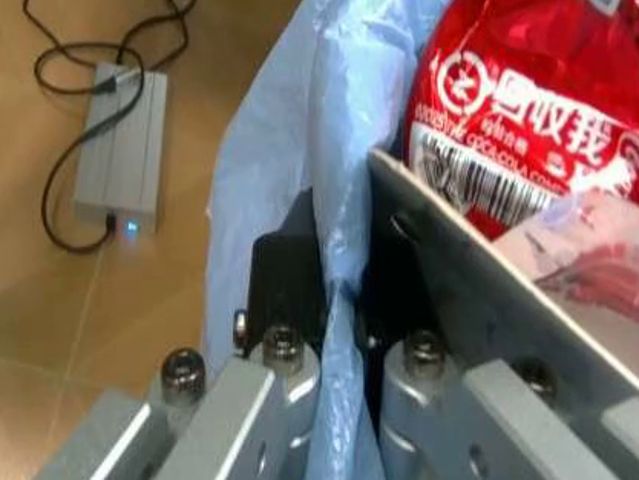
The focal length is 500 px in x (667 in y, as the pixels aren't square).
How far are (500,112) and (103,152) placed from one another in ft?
2.72

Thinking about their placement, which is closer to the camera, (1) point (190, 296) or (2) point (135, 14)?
(1) point (190, 296)

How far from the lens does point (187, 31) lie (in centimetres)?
105.9

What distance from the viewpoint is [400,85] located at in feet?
0.34

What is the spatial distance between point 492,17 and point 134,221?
2.565ft

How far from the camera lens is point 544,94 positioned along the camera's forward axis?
0.09m

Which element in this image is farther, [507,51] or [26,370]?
[26,370]

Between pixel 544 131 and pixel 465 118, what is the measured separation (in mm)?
14

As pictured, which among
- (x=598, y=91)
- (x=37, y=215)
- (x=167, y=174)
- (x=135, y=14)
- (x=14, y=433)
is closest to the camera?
(x=598, y=91)

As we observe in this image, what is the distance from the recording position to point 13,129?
823 millimetres

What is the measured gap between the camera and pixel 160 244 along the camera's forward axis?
0.83 metres

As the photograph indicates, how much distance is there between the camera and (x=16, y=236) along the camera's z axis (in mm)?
748

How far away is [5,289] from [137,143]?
0.894ft

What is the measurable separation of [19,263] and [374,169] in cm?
79.6

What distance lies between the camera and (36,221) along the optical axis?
77.0 centimetres

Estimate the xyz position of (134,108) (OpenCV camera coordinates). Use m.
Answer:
(-0.338, -0.180, 0.873)

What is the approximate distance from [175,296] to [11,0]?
0.59 m

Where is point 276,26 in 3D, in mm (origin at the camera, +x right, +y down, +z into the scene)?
(-104, -382, 1169)

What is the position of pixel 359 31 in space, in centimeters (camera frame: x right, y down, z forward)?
(0.8, -3.3, 10.3)

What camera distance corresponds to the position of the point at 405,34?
0.355 ft

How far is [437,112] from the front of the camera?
0.10m

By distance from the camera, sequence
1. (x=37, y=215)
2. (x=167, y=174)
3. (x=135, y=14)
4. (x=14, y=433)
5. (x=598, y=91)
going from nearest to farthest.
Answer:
(x=598, y=91) → (x=14, y=433) → (x=37, y=215) → (x=167, y=174) → (x=135, y=14)

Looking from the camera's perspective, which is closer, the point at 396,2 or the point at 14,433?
the point at 396,2
